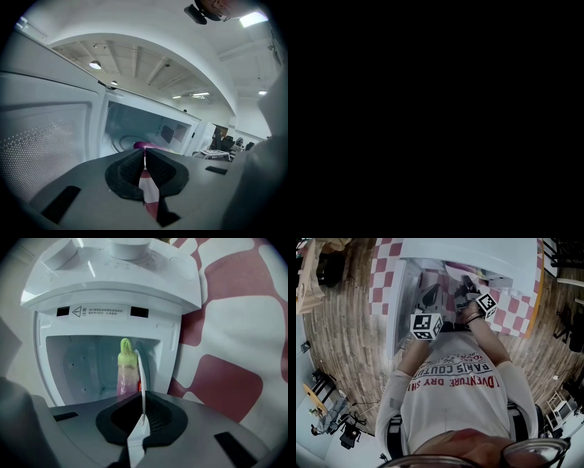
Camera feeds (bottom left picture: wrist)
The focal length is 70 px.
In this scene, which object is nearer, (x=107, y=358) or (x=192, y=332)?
(x=192, y=332)

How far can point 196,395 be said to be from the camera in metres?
0.085

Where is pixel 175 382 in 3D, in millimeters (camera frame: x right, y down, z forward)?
(61, 58, 132)

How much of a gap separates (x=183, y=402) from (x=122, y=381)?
88 millimetres

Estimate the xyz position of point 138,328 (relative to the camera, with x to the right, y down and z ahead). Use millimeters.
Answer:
(-7, -31, 93)

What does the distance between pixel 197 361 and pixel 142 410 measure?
107mm

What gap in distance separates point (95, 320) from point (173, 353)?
119 mm

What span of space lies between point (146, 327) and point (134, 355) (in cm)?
4.6

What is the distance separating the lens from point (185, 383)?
0.355 ft

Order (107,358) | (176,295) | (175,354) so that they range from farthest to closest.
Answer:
1. (107,358)
2. (175,354)
3. (176,295)

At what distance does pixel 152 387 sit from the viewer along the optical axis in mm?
127

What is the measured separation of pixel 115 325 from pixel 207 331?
11.6 cm

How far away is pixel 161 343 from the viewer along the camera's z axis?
4.21 inches

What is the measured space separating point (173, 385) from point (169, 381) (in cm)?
2.4

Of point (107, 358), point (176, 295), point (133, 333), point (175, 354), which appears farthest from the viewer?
point (107, 358)

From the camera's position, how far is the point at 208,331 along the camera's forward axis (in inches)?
2.88

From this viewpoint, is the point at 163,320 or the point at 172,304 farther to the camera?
the point at 163,320

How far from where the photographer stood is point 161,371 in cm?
11.6

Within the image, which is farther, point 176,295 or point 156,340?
point 156,340

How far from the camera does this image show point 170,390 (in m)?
0.144

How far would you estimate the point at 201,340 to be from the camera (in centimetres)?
8.4

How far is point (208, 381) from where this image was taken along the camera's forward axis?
0.238ft

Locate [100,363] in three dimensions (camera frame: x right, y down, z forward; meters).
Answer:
(-0.206, 0.049, 0.320)
